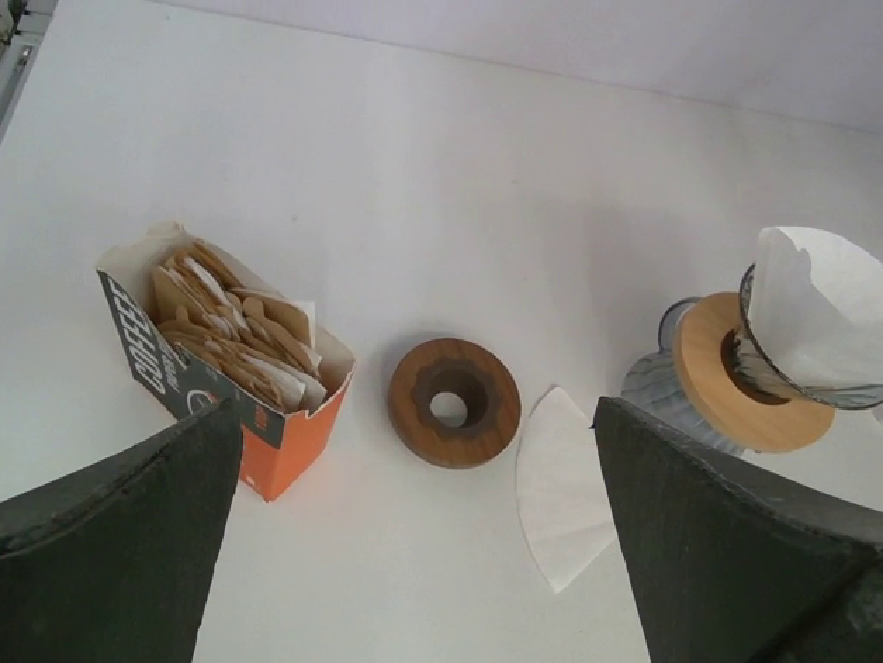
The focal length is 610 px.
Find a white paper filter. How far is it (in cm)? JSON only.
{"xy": [845, 331], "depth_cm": 33.0}
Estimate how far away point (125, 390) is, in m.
0.42
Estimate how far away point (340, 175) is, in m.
0.55
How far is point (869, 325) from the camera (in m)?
0.36
